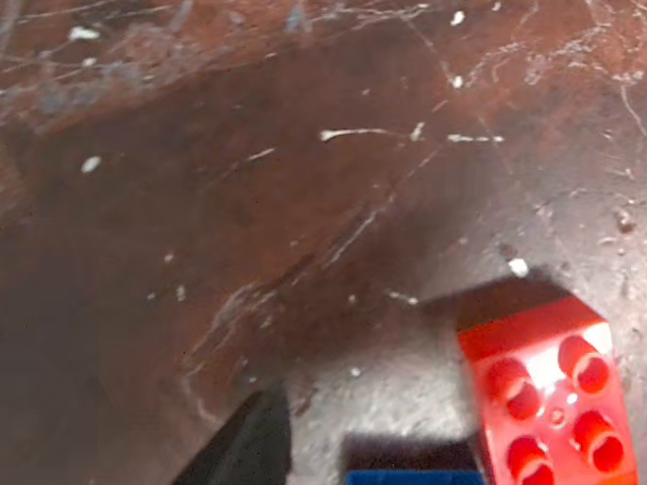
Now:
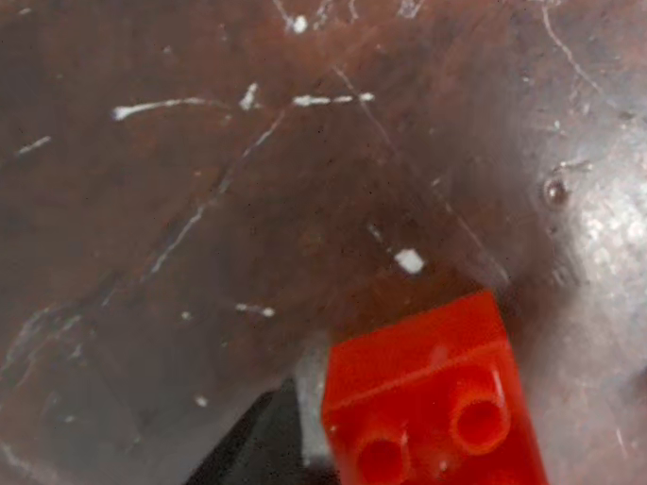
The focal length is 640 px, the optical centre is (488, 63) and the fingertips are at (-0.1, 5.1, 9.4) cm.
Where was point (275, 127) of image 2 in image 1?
[433, 156]
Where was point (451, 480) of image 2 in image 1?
[570, 423]
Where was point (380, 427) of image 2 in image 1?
[526, 375]
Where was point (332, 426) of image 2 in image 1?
[482, 377]
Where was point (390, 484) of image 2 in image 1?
[531, 421]
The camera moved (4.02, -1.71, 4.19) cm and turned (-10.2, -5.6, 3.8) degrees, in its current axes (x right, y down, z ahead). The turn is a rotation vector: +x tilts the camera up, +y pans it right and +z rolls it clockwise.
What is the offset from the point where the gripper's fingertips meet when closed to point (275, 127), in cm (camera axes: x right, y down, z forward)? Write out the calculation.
Same point in image 1: (433, 156)
Lens distortion: small
Corrected for the turn = (433, 156) rotated by (10.2, 5.6, -3.8) degrees = (498, 43)
Disparity in x = 498 - 275 = 223 px
Pixels from centre = 498 - 488 = 10 px
Depth = (focal length × move right - pixels from centre × move ahead) / disparity = (640 × 4.02 - 10 × 4.19) / 223 = (2572.8 - 41.9) / 223 = 2530.9 / 223 = 11.3 cm
Right of the camera = (x - centre x) × depth / focal length = (275 - 488) × 11.3 / 640 = -3.8 cm
Down from the camera = (y - centre y) × depth / focal length = (127 - 63) × 11.3 / 640 = 1.1 cm
From the fingertips = (right, down, depth) - fingertips = (-3.8, 1.1, 11.3) - (-0.1, 5.1, 9.4) = (-3.7, -4.0, 1.9) cm
Is that point where the fingertips would close? no
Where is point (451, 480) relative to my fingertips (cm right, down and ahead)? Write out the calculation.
Same point in image 1: (570, 423)
Lens distortion: small
Corrected for the turn = (570, 423) rotated by (10.2, 5.6, -3.8) degrees = (645, 283)
Disparity in y = 283 - 480 = -197 px
Pixels from centre = 283 - 63 = 220 px
Depth = (focal length × move down - pixels from centre × move ahead) / disparity = (640 × (-1.71) - 220 × 4.19) / (-197) = (-1094.4 - 921.8) / (-197) = -2016.2 / (-197) = 10.2 cm
Right of the camera ≈ -0.6 cm
Down from the camera ≈ 6.2 cm
From the fingertips = (right, down, depth) - fingertips = (-0.6, 6.2, 10.2) - (-0.1, 5.1, 9.4) = (-0.5, 1.1, 0.8) cm
Is that point where the fingertips would close? maybe
